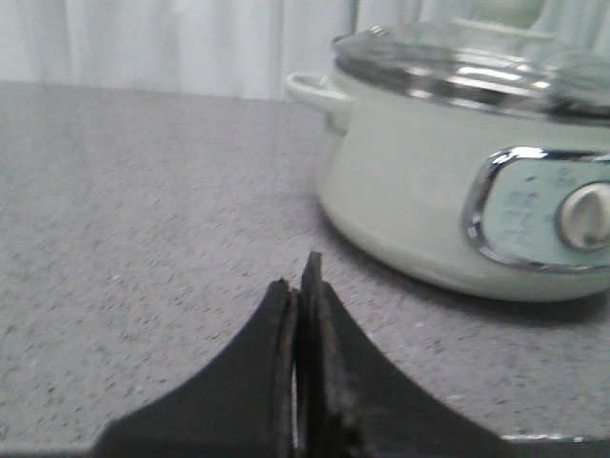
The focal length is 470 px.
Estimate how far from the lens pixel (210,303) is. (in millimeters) 290
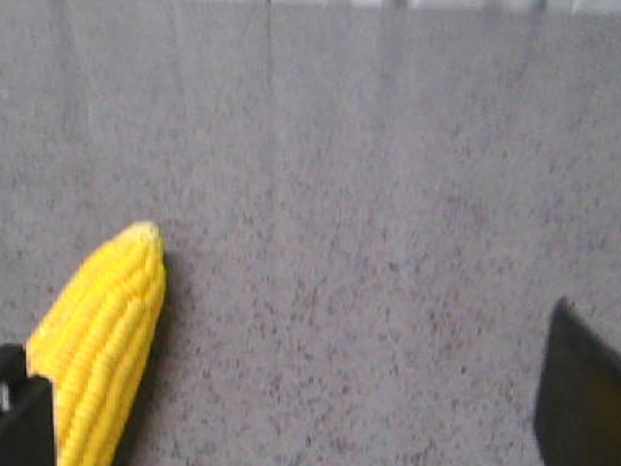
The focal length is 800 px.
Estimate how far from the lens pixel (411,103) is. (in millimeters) 574
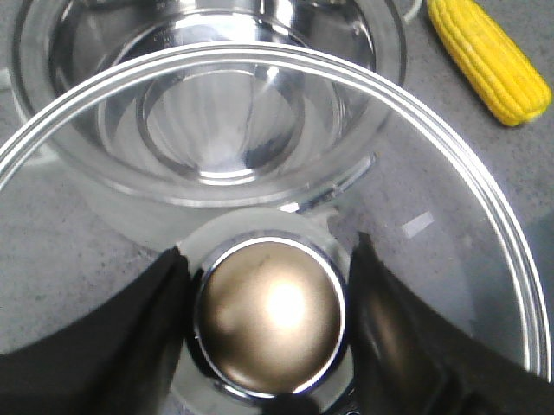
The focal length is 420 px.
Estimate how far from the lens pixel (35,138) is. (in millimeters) 164
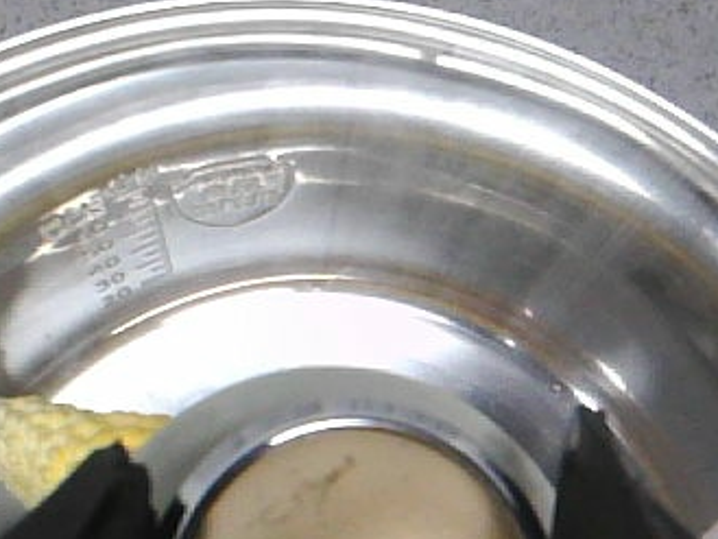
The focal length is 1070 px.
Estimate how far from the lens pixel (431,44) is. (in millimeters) 216
